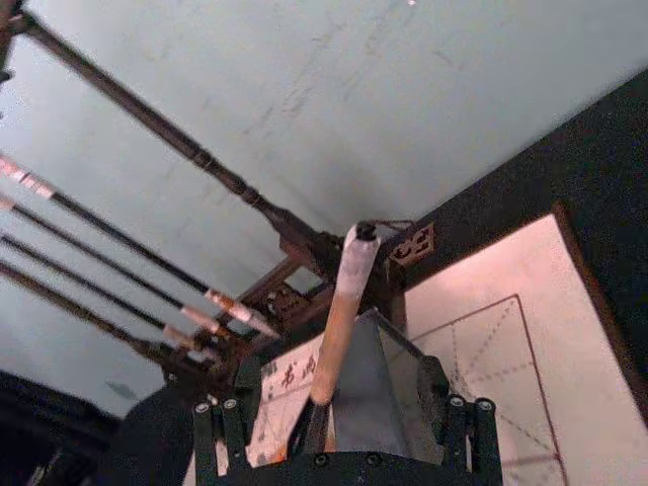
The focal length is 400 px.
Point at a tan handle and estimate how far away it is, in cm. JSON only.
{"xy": [345, 306], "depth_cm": 18.8}
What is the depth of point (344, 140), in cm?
36.9
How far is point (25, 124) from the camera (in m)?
0.408
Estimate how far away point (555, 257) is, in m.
0.251
